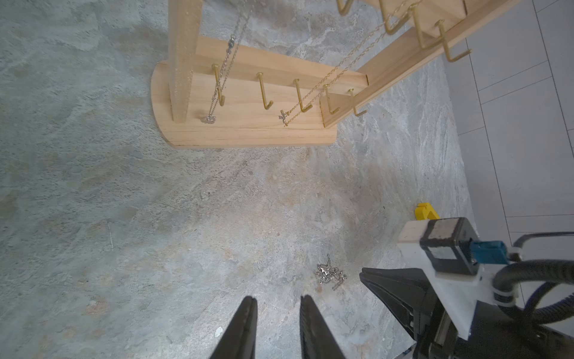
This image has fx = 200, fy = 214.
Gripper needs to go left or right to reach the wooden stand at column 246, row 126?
left

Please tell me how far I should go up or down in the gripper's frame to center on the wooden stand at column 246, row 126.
up by 1.6 in

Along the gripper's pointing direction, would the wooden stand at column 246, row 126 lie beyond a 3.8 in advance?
yes

